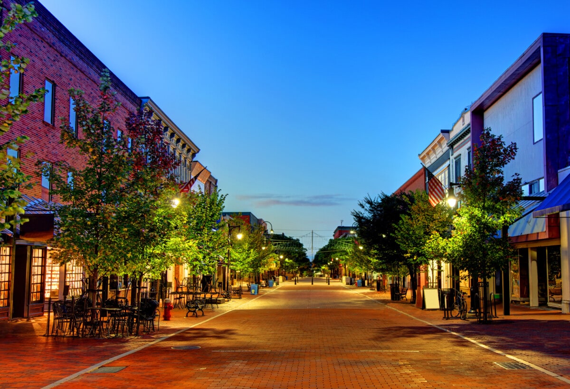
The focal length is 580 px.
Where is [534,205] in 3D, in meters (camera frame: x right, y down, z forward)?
(10.98, 0.47, 25.44)

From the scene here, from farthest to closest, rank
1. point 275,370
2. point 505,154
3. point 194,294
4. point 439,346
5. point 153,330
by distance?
point 194,294 → point 505,154 → point 153,330 → point 439,346 → point 275,370

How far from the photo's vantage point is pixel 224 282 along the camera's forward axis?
57.6 meters

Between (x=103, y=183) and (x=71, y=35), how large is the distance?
41.7 ft

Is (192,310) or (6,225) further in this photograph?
(192,310)

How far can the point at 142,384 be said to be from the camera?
1012cm

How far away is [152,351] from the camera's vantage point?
552 inches

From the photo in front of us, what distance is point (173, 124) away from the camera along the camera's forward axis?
148 ft

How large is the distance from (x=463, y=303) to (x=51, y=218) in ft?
49.9

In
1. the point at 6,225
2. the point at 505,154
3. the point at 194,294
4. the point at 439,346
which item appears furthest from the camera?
the point at 194,294

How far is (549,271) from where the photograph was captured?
26.9 meters

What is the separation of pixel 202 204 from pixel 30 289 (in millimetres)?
10914

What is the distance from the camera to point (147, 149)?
27172mm

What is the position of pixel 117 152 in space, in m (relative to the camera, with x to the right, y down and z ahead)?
(-5.20, -1.30, 17.91)

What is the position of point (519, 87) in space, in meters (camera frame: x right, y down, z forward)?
(11.81, -5.37, 29.14)

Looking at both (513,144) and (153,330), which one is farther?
(513,144)

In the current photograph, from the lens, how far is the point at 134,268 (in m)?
17.7

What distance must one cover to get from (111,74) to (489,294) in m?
22.7

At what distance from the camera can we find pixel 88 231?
16.9m

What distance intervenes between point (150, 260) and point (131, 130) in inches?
267

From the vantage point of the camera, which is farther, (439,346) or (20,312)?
(20,312)

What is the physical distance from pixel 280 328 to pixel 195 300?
25.5 ft

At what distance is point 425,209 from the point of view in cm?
2975
